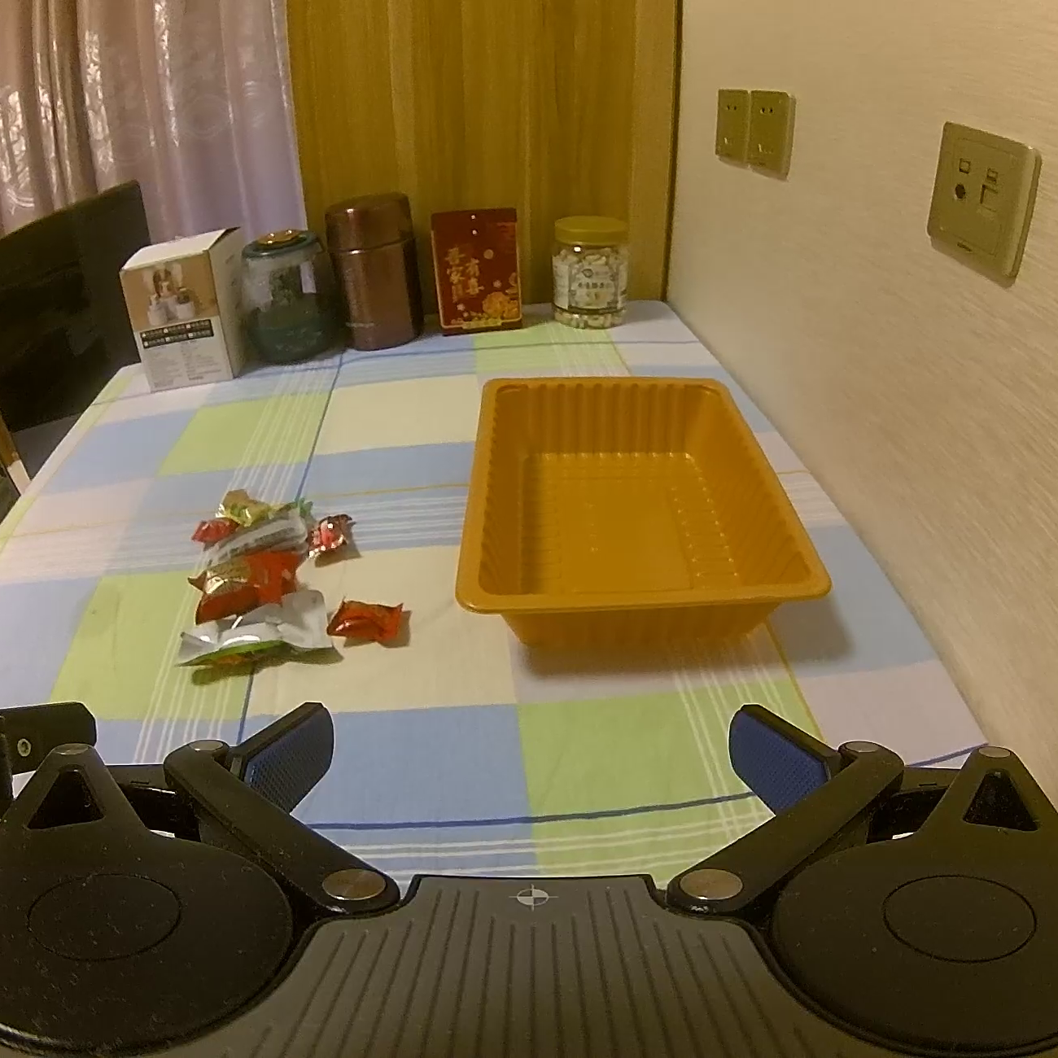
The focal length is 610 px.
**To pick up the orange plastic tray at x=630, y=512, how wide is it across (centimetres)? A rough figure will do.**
About 21 cm.

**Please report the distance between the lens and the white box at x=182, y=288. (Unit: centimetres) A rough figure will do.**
Looks like 60 cm.

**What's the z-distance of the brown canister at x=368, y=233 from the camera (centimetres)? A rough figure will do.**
I'd estimate 63 cm.

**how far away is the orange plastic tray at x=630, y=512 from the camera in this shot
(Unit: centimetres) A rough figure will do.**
Maybe 47 cm.

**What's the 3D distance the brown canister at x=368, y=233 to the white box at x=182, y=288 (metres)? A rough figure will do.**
approx 0.24 m

